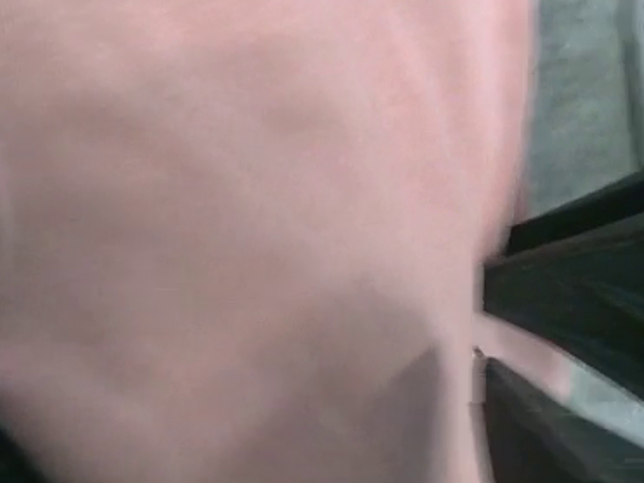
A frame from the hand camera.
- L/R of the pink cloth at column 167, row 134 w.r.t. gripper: left
